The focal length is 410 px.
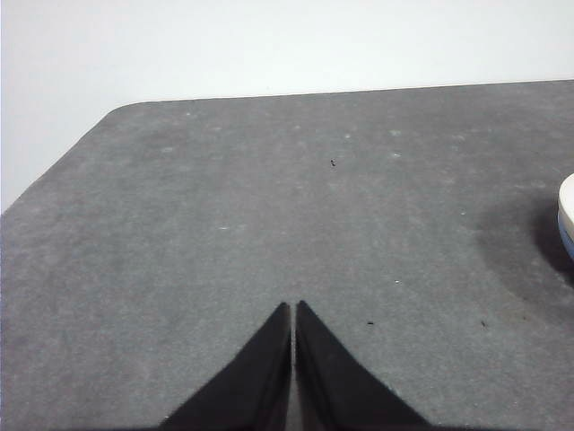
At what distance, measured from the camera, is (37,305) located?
0.984 feet

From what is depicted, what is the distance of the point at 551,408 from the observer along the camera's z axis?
21.6cm

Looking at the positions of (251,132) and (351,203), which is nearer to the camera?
(351,203)

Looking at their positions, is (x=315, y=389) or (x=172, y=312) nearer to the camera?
(x=315, y=389)

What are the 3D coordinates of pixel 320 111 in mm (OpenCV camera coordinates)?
(41, -159, 623)

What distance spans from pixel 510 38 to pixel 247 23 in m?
0.428

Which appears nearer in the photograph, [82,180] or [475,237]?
[475,237]

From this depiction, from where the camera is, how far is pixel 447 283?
0.981 feet

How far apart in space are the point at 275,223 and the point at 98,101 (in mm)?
494

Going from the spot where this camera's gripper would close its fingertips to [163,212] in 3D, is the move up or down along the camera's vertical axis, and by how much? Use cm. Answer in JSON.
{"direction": "up", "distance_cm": 3.3}

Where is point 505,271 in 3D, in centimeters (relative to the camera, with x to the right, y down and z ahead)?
(15.9, 4.2, 30.7)

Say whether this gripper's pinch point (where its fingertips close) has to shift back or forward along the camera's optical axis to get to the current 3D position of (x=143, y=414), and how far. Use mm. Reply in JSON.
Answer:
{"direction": "forward", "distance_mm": 102}

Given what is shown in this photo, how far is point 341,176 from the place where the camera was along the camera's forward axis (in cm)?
44.7

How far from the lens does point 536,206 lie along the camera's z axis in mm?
379

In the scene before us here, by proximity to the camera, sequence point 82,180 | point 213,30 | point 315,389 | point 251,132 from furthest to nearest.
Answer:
point 213,30 > point 251,132 > point 82,180 > point 315,389

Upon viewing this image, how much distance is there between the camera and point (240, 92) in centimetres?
69.9

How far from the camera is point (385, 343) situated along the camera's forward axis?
25.7 cm

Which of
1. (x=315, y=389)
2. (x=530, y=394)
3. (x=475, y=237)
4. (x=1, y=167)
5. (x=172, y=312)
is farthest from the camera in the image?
(x=1, y=167)

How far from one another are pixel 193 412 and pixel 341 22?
677mm

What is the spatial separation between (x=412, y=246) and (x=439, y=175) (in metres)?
0.134

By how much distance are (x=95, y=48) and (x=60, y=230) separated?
1.327 ft

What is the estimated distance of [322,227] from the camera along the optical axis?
0.366 m

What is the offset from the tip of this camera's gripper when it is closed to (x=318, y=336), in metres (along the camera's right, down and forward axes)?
(0.005, -0.001, -0.025)

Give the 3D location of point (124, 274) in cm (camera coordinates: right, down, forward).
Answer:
(-13.5, 4.6, 32.5)

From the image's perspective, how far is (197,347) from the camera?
261mm

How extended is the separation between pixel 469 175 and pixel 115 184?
15.19 inches

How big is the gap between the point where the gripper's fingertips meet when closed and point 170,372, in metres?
0.159
